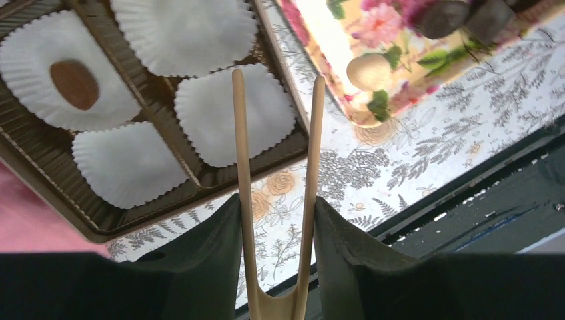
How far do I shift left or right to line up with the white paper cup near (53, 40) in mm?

Just about 166 mm left.

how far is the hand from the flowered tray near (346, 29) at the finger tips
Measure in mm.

151 mm in a straight line.

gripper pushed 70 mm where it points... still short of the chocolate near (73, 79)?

yes

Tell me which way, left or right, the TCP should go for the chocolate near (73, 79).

I'd say left.

